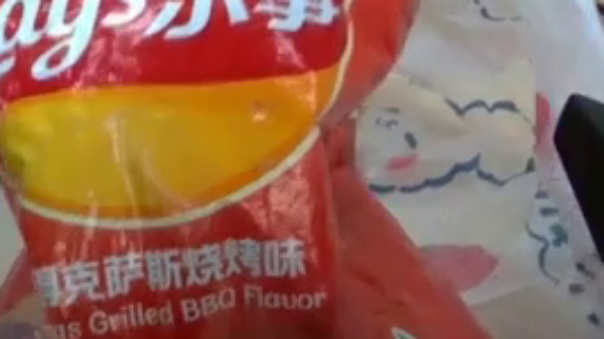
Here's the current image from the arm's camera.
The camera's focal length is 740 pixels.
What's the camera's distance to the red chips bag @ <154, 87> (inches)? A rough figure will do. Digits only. 4
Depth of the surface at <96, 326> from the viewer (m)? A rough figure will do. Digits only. 0.11
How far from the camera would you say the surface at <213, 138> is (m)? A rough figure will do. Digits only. 0.11
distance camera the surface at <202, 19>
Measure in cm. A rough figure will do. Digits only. 11
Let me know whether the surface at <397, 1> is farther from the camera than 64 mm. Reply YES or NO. YES
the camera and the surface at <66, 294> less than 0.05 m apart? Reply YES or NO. NO
